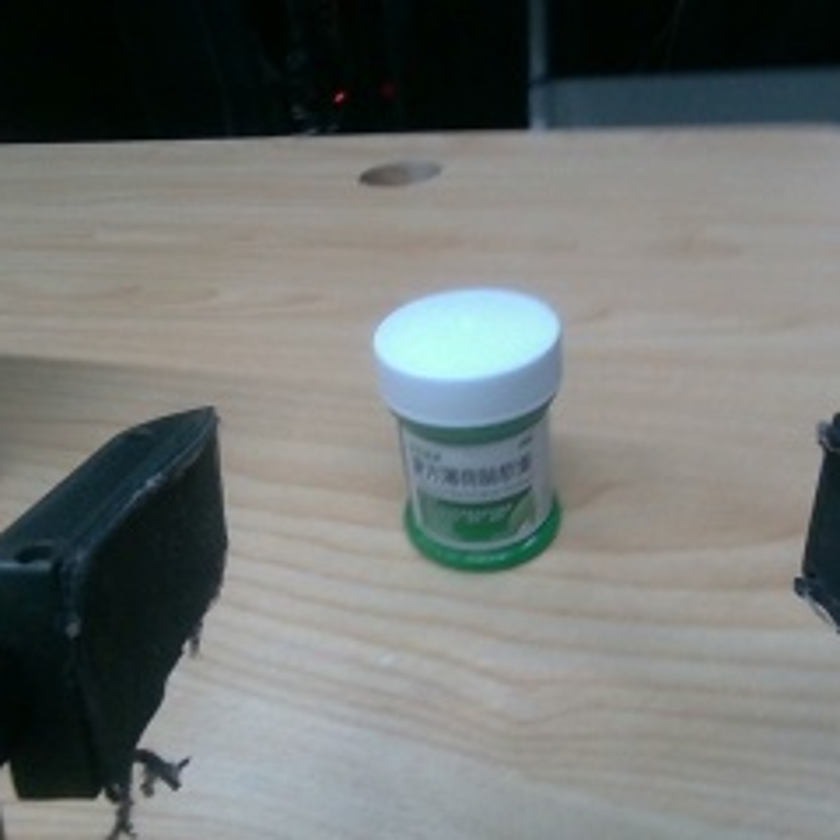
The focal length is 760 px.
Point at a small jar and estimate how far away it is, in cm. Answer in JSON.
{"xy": [463, 341], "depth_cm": 16.3}
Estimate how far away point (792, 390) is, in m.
0.23
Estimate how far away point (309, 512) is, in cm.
20.4
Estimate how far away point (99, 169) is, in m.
0.53
